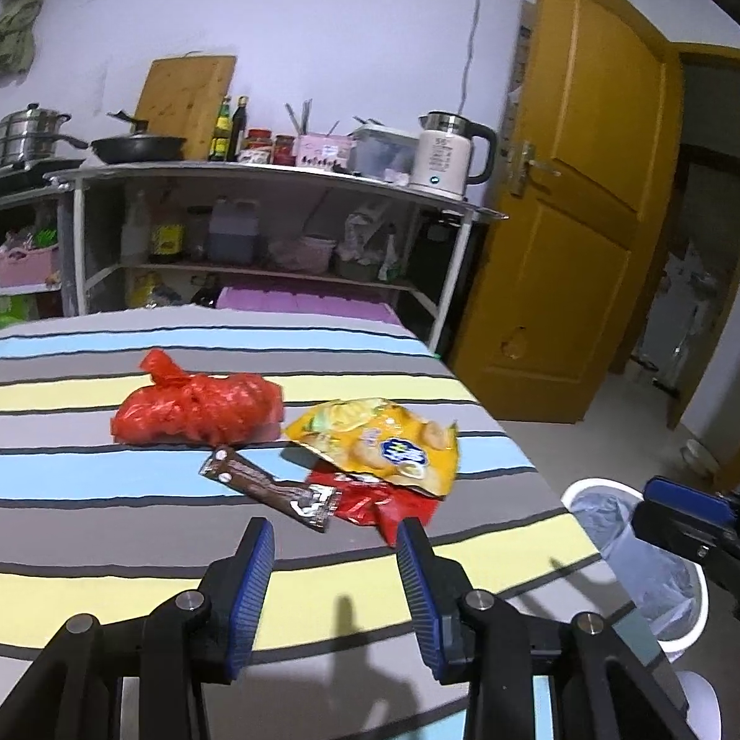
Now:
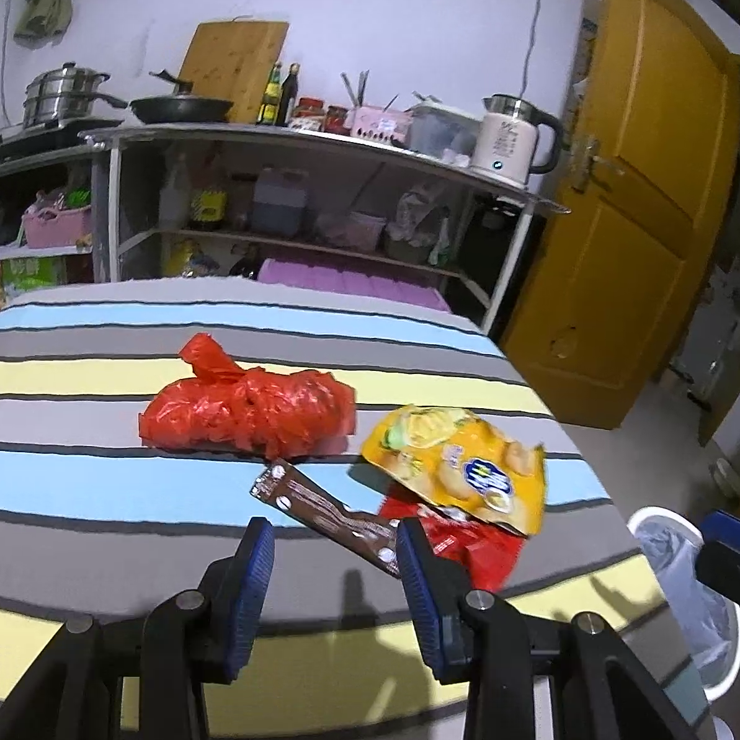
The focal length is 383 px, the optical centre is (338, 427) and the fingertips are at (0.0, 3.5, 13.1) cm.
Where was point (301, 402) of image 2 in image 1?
[235, 397]
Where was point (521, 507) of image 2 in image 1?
[435, 474]
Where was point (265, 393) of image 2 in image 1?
[207, 392]
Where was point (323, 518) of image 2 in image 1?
[255, 486]
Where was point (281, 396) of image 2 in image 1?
[219, 393]
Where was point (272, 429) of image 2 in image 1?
[213, 420]
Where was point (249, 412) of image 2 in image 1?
[195, 408]
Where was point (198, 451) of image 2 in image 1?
[159, 444]
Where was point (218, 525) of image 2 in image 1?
[175, 496]
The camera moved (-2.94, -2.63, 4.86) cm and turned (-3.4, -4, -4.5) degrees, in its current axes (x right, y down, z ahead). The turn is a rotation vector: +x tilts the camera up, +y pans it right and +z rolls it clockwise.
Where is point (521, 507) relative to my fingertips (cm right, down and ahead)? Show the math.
In image 1: (435, 474)
Lens distortion: too large to triangulate
Depth: about 21.9 cm
Right of the camera: about 11.7 cm
Down from the camera: about 5.1 cm
From the fingertips = (right, down, depth) - fingertips = (11.7, 5.1, 21.9) - (0.0, 3.5, 13.1) = (11.7, 1.6, 8.8) cm
Would the fingertips close on that exact spot? no
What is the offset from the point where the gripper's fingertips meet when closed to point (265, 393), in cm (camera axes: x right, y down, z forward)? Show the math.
In image 1: (207, 392)
Lens distortion: too large to triangulate
Depth: about 19.6 cm
Right of the camera = (x - centre x) * depth / focal length = (265 - 338) * 19.6 / 383 = -3.7 cm
Down from the camera = (y - centre y) * depth / focal length = (393 - 427) * 19.6 / 383 = -1.7 cm
From the fingertips = (right, down, depth) - fingertips = (-3.7, -1.7, 19.6) - (0.0, 3.5, 13.1) = (-3.7, -5.2, 6.5) cm
Would the fingertips close on that exact spot? no
